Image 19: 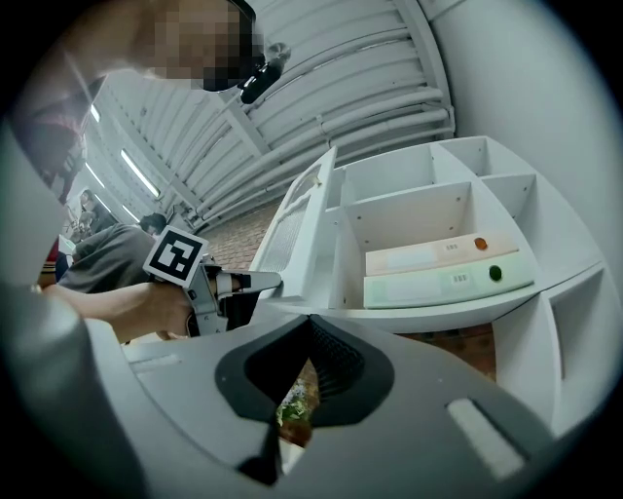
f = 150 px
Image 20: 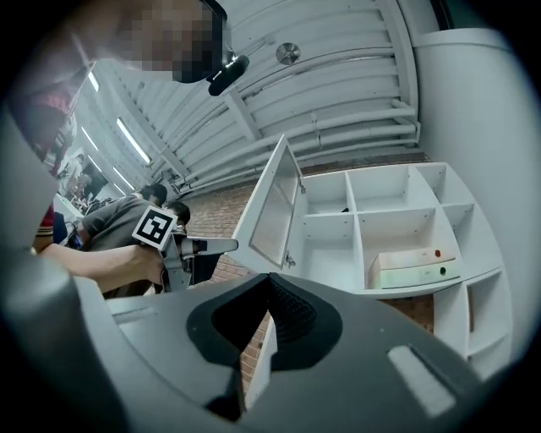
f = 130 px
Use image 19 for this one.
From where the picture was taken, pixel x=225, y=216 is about 7.0 feet away.
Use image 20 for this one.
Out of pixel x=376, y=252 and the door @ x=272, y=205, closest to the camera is the door @ x=272, y=205.
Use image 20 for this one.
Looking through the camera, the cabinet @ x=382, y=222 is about 1.6 feet away.
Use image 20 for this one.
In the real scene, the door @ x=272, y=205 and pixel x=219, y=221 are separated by 3.9 feet, point to point.
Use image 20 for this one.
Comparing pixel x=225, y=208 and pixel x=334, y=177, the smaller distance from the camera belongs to pixel x=334, y=177.
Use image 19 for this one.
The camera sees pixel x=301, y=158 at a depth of 3.9 feet.
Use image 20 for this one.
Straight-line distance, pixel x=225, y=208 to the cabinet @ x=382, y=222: 5.1 feet.
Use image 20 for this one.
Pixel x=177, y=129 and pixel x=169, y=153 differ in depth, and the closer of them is pixel x=177, y=129.
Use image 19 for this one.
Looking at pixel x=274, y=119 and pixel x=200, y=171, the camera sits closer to pixel x=274, y=119.
